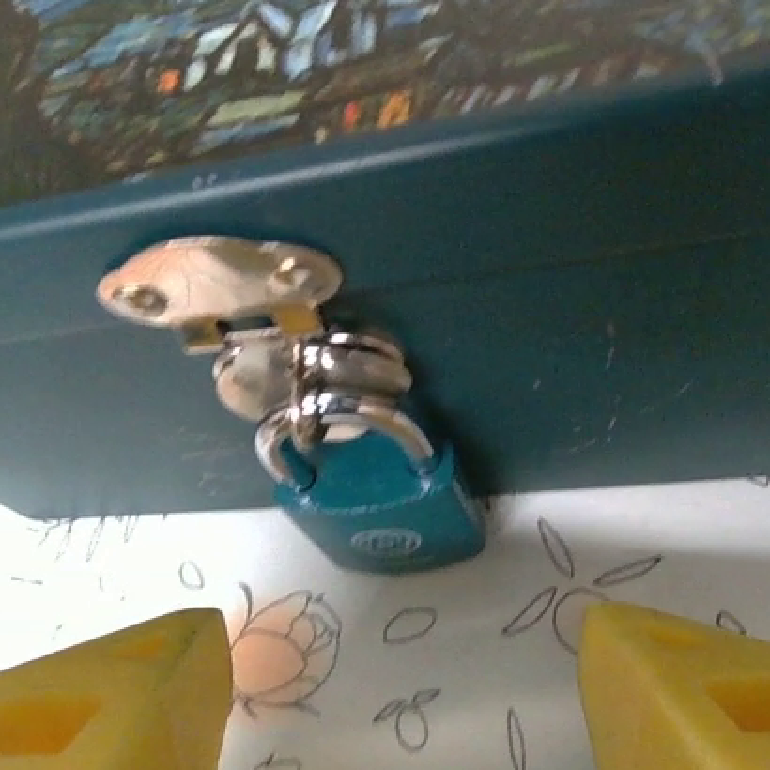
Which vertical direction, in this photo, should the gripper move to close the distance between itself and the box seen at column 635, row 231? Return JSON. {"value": "up"}
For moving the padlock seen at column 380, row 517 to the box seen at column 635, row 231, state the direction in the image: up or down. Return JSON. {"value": "up"}
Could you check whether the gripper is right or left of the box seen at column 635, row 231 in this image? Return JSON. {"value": "left"}
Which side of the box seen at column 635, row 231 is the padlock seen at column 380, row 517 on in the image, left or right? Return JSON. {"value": "left"}
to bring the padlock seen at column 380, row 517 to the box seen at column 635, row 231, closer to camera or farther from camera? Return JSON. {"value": "closer"}
